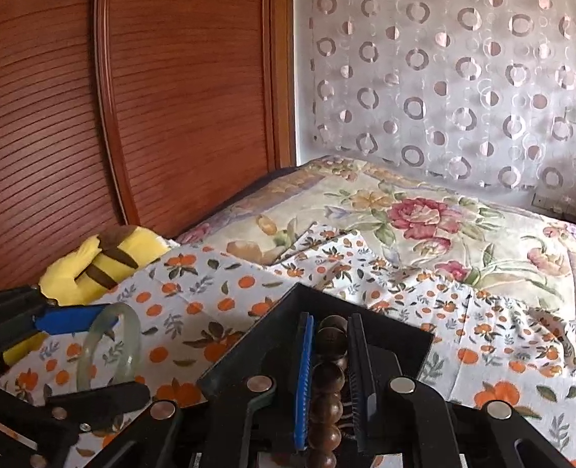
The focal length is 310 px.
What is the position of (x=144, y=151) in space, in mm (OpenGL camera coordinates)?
(-438, 248, -853)

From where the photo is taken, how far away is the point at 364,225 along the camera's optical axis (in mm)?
994

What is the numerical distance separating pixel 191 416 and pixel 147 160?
3.079 ft

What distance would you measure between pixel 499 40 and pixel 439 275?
153.8 centimetres

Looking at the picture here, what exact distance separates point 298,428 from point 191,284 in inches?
13.18

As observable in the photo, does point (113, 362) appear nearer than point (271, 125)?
Yes

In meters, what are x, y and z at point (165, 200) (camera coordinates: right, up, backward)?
(-0.401, 0.111, -0.967)

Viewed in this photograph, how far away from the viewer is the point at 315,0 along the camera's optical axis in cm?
173.6

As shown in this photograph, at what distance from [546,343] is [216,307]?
627mm

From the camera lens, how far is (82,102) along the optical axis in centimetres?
66.4

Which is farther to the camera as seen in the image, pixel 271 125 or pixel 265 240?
pixel 271 125

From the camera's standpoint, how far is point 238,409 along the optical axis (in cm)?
6.8

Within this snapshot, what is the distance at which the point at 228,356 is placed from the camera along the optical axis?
214 mm

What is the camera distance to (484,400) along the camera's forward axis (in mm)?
197

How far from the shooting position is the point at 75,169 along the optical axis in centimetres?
70.9

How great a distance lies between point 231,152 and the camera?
1.160 metres

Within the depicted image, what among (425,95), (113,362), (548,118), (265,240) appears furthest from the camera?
(425,95)

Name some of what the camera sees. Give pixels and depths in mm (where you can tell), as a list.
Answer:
- beads [328, 392]: 106 mm
- box [275, 336]: 256 mm
- bangle [107, 341]
